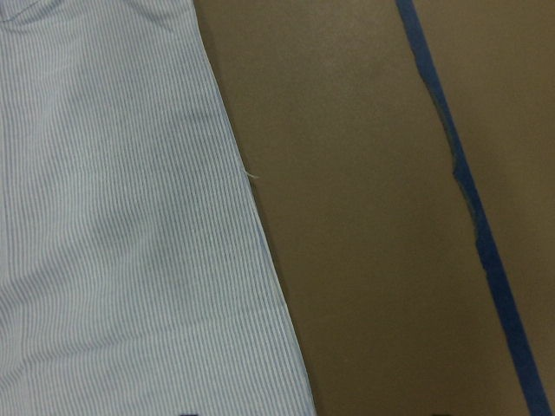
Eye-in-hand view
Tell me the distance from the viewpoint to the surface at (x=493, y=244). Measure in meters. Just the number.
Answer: 0.216
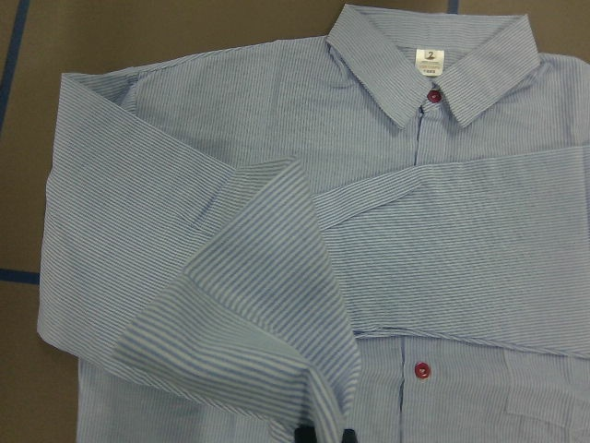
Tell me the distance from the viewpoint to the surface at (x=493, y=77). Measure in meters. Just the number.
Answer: 0.390
